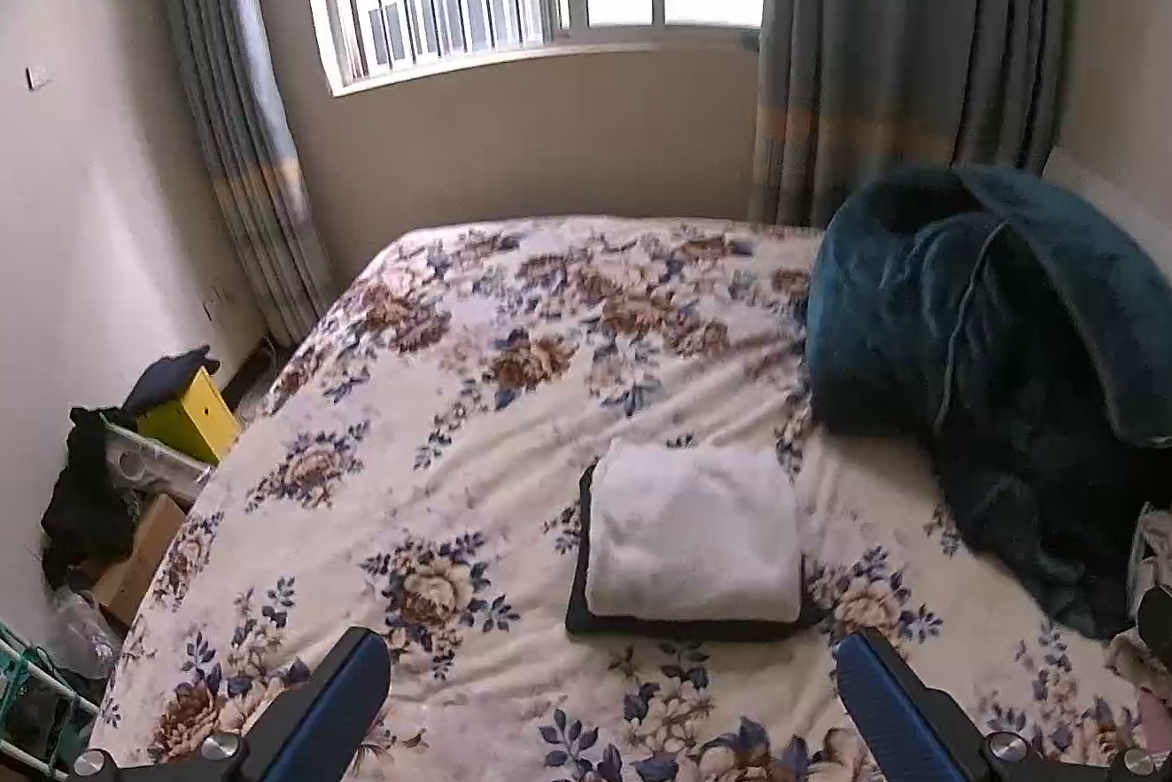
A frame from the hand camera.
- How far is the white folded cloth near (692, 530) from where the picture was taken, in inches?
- The camera is 25.1 inches from the white folded cloth near (692, 530).
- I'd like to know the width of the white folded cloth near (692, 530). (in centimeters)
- Best guess: 26.0 centimeters.
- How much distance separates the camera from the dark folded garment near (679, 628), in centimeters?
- About 61.1 centimeters.
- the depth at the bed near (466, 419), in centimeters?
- 85.2 centimeters, roughly.
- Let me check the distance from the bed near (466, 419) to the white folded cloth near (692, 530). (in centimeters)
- The distance is about 43.4 centimeters.
